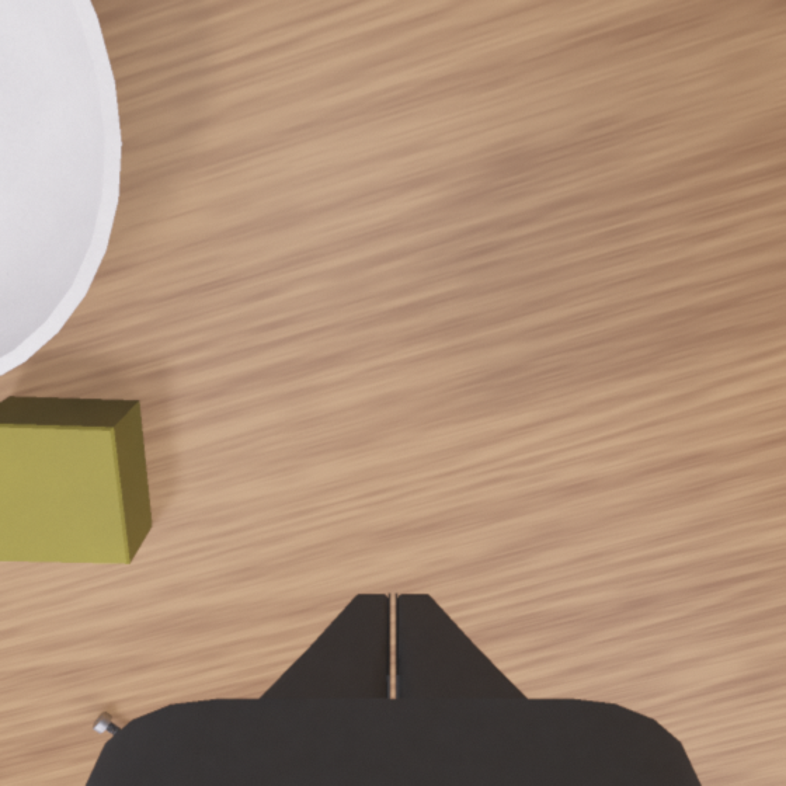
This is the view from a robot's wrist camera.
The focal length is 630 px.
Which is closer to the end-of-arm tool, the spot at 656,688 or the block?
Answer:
The block.
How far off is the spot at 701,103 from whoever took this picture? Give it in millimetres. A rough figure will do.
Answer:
145 millimetres.
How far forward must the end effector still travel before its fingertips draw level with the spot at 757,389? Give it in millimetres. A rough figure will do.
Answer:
50 millimetres.
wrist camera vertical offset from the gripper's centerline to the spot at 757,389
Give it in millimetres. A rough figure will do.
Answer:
Up: 29 millimetres.
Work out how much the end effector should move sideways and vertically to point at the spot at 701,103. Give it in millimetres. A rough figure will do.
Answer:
Right: 71 millimetres; up: 99 millimetres.
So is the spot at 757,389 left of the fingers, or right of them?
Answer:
Right.
